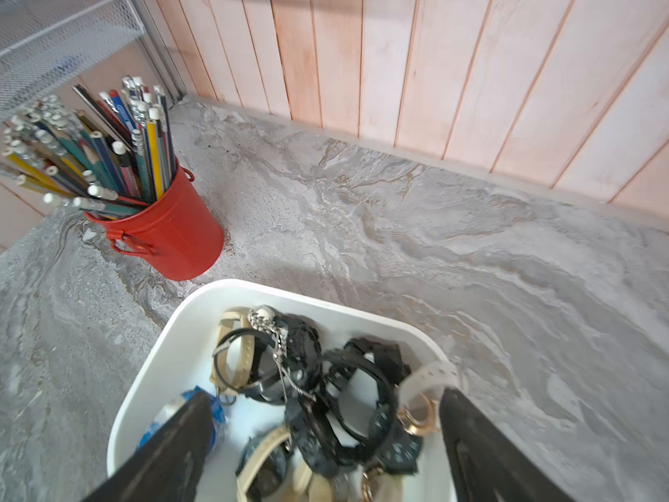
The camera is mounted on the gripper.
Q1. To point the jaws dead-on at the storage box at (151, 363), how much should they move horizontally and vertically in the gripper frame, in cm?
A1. The sideways and vertical offset from the gripper's axis to the storage box at (151, 363) is 15 centimeters to the left and 10 centimeters down.

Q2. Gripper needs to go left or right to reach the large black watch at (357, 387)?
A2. Right for the large black watch at (357, 387).

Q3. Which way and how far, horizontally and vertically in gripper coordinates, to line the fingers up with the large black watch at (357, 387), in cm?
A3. It's 2 centimeters to the right and 14 centimeters down in the gripper's frame.

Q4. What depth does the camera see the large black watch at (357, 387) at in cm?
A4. I'd say 26 centimeters.

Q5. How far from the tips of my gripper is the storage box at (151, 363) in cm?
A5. The storage box at (151, 363) is 21 centimeters away.

